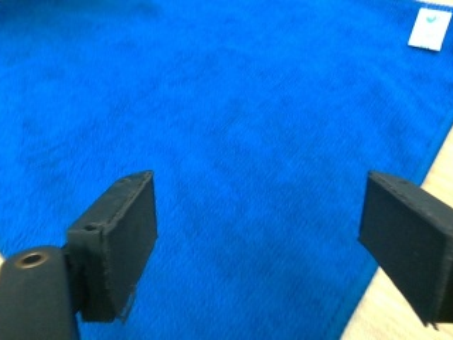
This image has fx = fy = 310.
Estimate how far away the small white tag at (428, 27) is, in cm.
21.0
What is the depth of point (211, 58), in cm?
20.4
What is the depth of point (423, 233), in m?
0.071
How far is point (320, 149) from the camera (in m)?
0.167
